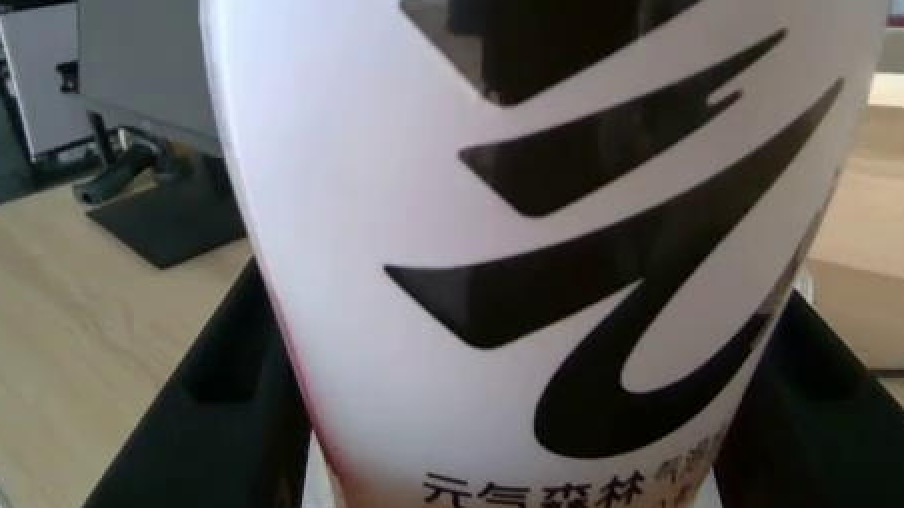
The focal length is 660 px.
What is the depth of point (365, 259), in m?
0.06
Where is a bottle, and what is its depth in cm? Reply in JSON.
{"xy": [531, 247], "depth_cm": 5.8}
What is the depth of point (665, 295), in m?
0.06
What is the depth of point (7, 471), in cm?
39.2
